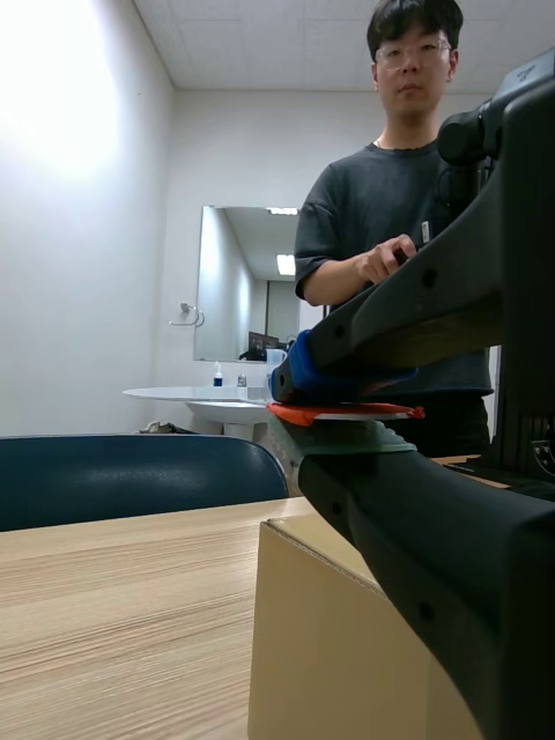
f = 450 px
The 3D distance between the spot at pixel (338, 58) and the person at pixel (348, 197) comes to 1.7 m.
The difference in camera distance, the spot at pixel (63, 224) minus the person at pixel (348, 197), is 0.6 m.
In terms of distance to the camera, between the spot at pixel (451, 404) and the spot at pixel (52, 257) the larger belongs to the spot at pixel (52, 257).
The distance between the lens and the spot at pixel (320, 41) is 2.2 m.
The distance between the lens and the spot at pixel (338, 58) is 2.3 m.
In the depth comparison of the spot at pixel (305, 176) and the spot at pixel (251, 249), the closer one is the spot at pixel (305, 176).
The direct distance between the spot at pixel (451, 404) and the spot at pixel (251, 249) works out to 2.3 m.
